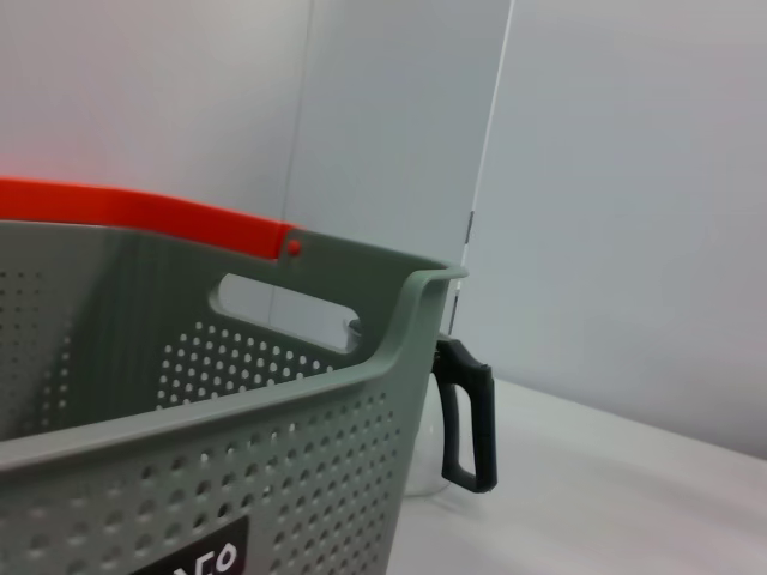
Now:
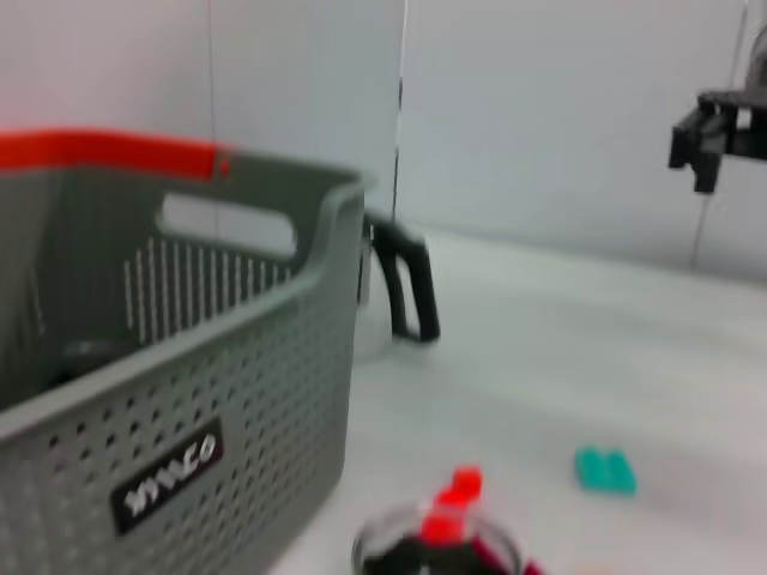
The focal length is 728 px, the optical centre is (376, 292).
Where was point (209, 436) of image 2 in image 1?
[229, 545]
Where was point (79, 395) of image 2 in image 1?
[86, 444]
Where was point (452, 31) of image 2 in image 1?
[530, 177]
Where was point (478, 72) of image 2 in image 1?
[553, 219]
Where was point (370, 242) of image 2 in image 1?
[432, 363]
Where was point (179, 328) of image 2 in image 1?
hidden
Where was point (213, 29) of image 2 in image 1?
[300, 131]
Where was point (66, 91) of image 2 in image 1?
[144, 160]
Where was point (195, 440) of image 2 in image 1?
[214, 545]
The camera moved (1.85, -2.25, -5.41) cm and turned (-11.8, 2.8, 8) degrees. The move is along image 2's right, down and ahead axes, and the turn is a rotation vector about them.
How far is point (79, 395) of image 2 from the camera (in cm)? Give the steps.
Same point in image 1: (86, 444)
Lens distortion: small
With the camera's turn undone = (86, 444) rotated by (11.8, -2.8, -8) degrees = (66, 335)
Disparity in y = 335 - 395 = -60 px
Pixels from centre = 335 - 292 = 43 px
Depth = (focal length * move down - pixels from centre * move ahead) / disparity = (728 * (-2.25) - 43 * (-5.41)) / (-60) = (-1638 - (-232.63)) / (-60) = -1405.37 / (-60) = 23.4 cm
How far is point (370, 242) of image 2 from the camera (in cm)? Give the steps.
Same point in image 1: (432, 363)
Lens distortion: small
With the camera's turn undone = (432, 363) rotated by (11.8, -2.8, -8) degrees = (395, 207)
Disparity in y = 207 - 242 = -35 px
Pixels from centre = 207 - 292 = -85 px
Depth = (focal length * move down - pixels from centre * move ahead) / disparity = (728 * (-2.25) - (-85) * (-5.41)) / (-35) = (-1638 - 459.85) / (-35) = -2097.85 / (-35) = 59.9 cm
